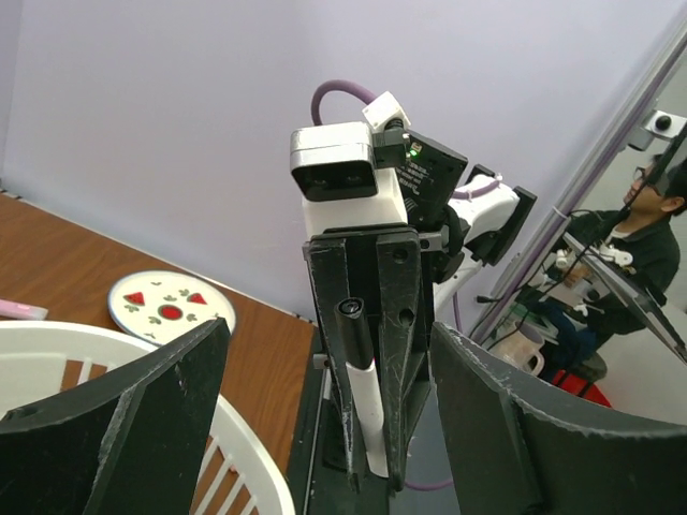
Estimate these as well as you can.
- Tell me the distance between the camera and the white pen located at (x=354, y=329).
- Roughly 164 mm from the viewpoint.
- how wide would u say the white pen located at (x=354, y=329) is
- It measures about 13 mm.
- Straight-line distance, the white pen located at (x=354, y=329) to the plate located at (x=156, y=306)?
- Looks like 625 mm.
